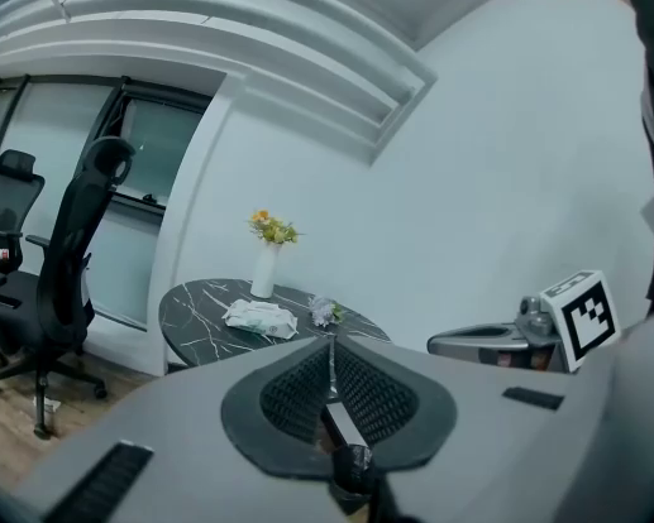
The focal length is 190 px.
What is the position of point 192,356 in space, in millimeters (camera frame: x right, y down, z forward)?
(-257, 187, 307)

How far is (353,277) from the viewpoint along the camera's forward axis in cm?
110.2

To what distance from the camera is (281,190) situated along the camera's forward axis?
3.330ft

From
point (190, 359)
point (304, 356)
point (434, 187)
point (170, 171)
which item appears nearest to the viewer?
point (304, 356)

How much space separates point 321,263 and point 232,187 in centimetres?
67.3

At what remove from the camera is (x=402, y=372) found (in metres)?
0.066

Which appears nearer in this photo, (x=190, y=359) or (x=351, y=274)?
(x=190, y=359)

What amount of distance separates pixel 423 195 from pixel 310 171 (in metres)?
0.659

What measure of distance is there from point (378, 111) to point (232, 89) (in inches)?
38.76

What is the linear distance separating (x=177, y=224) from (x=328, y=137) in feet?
3.292

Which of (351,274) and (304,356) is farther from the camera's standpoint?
(351,274)

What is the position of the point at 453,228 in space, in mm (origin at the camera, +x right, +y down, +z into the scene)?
(443, -113, 585)

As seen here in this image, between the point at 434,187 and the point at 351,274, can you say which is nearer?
the point at 434,187

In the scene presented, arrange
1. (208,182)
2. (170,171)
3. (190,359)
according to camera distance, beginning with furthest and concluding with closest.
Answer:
(170,171)
(208,182)
(190,359)

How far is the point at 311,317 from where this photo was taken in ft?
2.380

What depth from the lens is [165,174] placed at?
1.010 m

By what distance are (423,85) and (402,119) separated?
0.247 meters

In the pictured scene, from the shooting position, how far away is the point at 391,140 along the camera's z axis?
1.019 m

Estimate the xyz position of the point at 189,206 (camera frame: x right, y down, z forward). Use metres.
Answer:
(-0.704, -0.270, 0.828)

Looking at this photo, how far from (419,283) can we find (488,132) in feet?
2.070

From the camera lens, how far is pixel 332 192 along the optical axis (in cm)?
112.9

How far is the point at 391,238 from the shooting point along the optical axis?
34.59 inches

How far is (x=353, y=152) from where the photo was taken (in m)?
1.143
